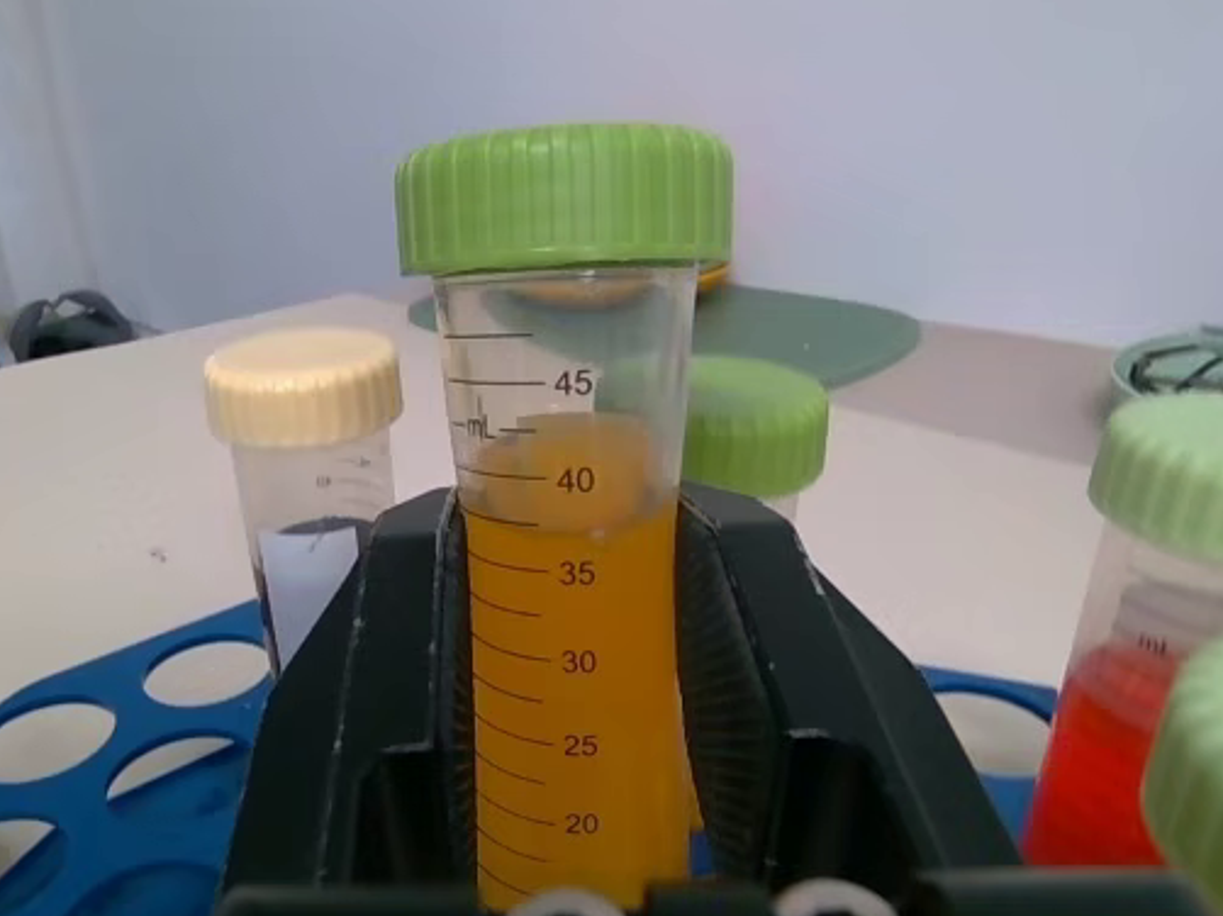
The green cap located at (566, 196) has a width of 0.01 m.
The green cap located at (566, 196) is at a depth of 0.08 m.
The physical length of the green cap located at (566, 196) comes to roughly 0.03 m.
